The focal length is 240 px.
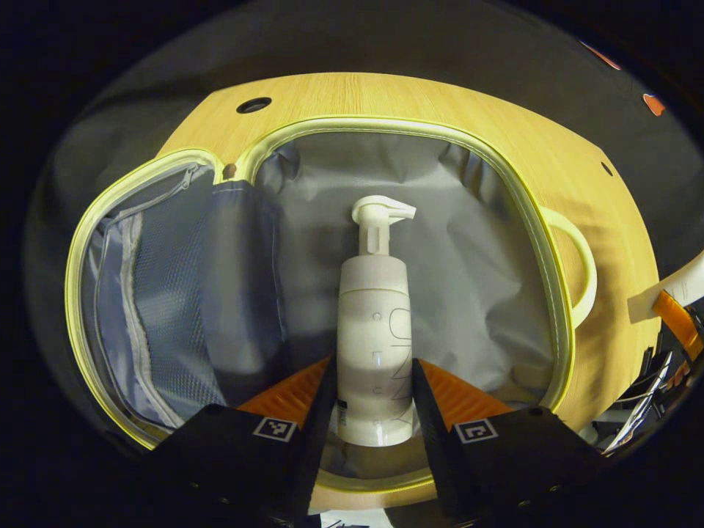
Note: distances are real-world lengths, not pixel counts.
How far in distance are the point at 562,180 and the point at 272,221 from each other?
1.560 ft

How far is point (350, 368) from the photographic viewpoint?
0.394 ft

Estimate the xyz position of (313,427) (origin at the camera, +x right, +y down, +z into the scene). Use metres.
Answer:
(-0.017, 0.072, 0.070)

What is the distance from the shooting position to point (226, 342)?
0.108m

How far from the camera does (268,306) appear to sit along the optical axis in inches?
5.83

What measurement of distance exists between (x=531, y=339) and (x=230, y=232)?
0.804ft

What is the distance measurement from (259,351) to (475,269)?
0.191m

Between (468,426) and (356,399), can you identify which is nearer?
(468,426)

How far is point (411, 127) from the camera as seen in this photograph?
0.168 meters

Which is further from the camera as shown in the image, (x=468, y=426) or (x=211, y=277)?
(x=211, y=277)

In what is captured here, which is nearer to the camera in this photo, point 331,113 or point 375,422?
point 375,422

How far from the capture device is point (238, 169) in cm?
14.0

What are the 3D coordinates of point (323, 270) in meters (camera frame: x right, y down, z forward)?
(-0.024, 0.006, 0.192)

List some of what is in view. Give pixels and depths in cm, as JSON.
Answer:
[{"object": "open suitcase", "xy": [317, 127], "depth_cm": 16.3}, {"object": "counter", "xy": [376, 92], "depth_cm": 28.7}]

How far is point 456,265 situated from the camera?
199mm

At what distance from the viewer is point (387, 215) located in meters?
0.172

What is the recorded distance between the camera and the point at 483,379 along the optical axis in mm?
166

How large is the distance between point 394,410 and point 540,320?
14.5cm
